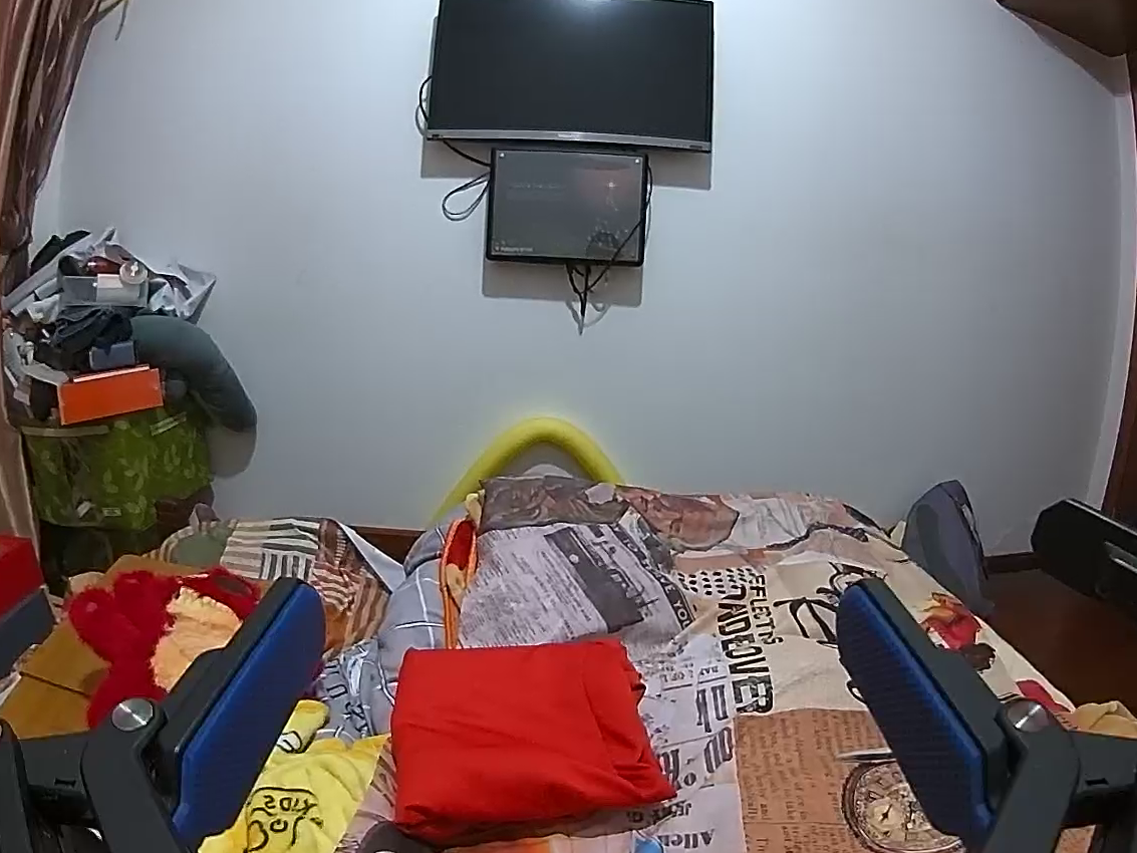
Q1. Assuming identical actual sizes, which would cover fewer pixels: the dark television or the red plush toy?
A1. The dark television.

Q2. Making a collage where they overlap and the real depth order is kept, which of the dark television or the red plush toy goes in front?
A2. The red plush toy.

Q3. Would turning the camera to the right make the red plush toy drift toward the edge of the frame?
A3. Yes.

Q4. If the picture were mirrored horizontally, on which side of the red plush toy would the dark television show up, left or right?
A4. Left.

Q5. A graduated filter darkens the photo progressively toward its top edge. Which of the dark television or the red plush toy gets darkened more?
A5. The dark television.

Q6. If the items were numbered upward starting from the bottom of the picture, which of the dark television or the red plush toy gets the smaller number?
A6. The red plush toy.

